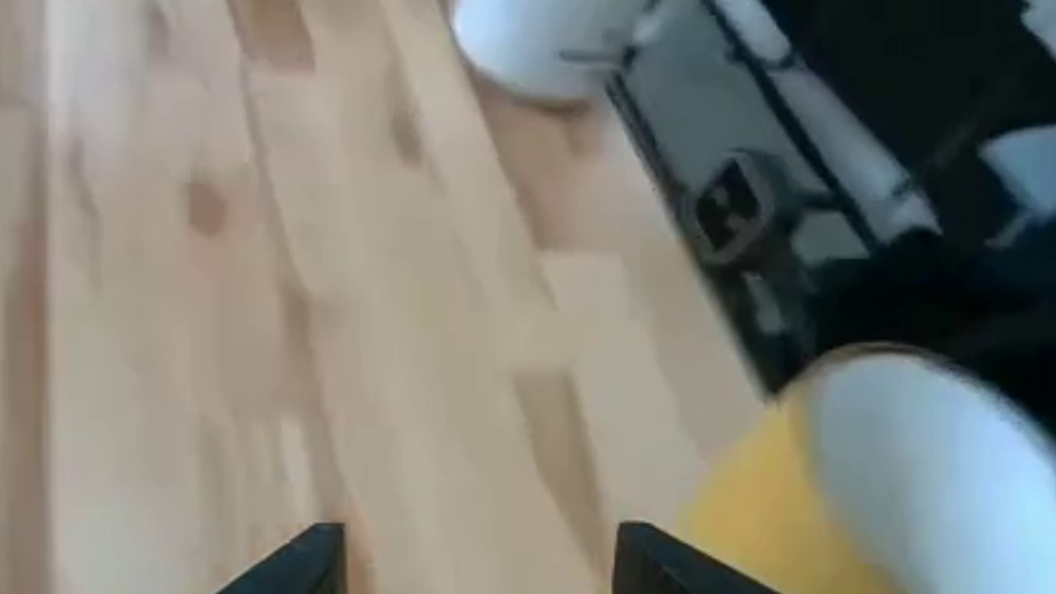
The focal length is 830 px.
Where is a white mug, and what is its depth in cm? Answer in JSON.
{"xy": [554, 8], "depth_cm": 42.0}
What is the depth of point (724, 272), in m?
0.422
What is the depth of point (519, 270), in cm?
39.5
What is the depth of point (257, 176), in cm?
37.9
